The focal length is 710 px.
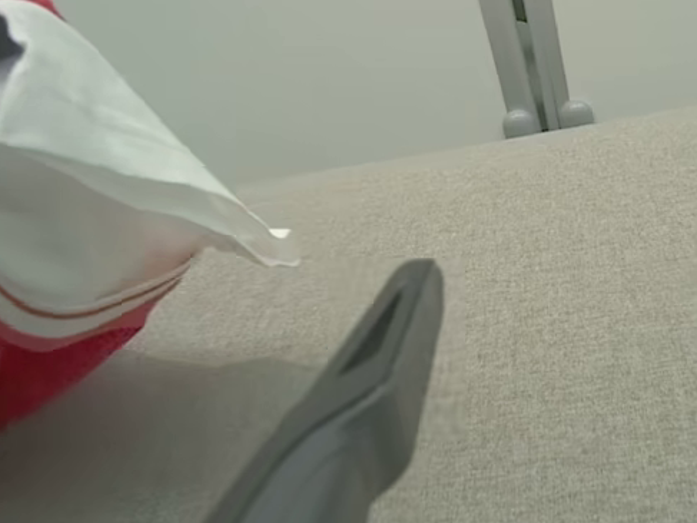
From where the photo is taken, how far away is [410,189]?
0.44 m

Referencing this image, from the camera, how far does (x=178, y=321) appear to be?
15.42 inches

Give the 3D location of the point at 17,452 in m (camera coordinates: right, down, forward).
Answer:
(-0.134, 0.080, 0.352)

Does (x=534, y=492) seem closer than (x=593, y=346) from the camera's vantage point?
Yes

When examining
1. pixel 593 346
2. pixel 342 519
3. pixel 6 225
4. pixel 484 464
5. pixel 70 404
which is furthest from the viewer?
pixel 70 404

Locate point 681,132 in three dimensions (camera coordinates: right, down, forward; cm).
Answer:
(20.0, -7.8, 39.7)

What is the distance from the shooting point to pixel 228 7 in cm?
85.3

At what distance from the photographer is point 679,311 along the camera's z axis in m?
0.27

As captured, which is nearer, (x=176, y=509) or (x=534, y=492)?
(x=534, y=492)

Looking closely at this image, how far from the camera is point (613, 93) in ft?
2.55

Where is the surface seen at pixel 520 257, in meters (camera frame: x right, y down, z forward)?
(0.081, -0.001, 0.335)

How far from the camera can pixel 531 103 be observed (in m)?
0.82

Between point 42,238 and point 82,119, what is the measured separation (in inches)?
1.26

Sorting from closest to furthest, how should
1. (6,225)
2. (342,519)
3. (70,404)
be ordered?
1. (342,519)
2. (6,225)
3. (70,404)

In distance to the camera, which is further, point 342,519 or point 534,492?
point 534,492

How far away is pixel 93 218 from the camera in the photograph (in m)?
0.20

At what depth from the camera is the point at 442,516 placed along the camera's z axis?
0.24 m

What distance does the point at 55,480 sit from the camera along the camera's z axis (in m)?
0.33

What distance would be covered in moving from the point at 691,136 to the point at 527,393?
8.77 inches

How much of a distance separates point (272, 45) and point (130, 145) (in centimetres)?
70.7

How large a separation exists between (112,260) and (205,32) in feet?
2.37

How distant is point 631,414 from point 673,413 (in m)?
0.01

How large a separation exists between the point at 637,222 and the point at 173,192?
0.22 metres
